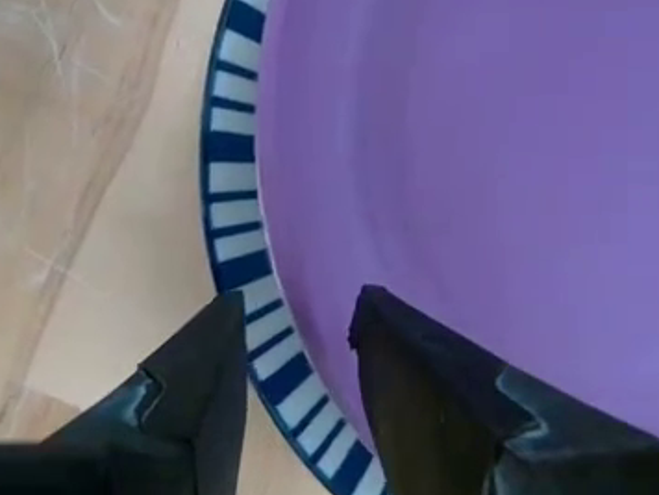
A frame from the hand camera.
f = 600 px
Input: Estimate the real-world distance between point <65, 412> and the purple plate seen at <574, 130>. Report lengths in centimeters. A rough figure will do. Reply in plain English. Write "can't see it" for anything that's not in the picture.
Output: From point <65, 412> to the purple plate seen at <574, 130> it is 15 centimetres.
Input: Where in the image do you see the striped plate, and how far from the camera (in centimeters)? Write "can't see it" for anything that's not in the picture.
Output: <239, 206>, 12 centimetres
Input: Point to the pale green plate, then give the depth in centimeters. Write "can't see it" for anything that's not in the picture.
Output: can't see it
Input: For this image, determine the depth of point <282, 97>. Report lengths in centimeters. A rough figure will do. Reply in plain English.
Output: The distance from the camera to point <282, 97> is 12 centimetres.
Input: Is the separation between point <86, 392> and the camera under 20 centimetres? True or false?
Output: True
